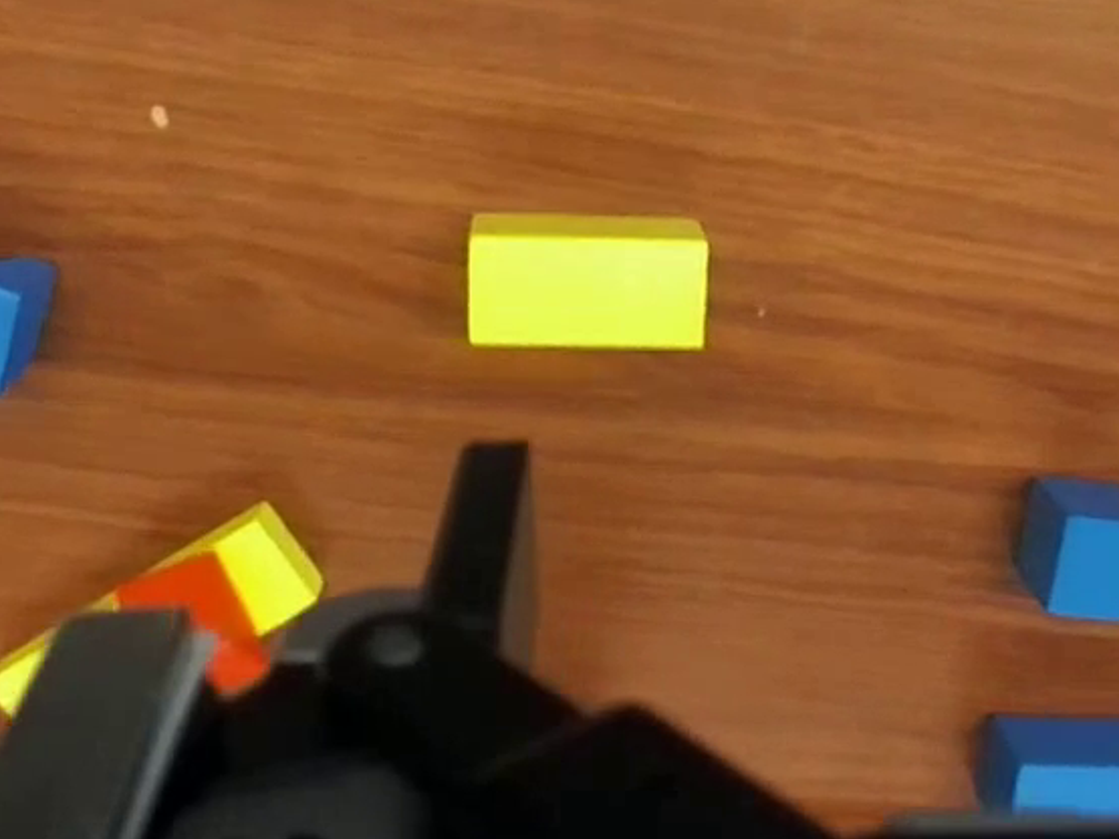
Slicing the image top to bottom at a point between the blue cube at (x=1087, y=551) and the yellow block at (x=577, y=279), would the yellow block at (x=577, y=279) be in the left or right half?
a) right
b) left
Answer: b)
From the camera's view, is it untrue that the blue cube at (x=1087, y=551) is not to the left of the yellow block at (x=577, y=279)?
a) no
b) yes
Answer: a)
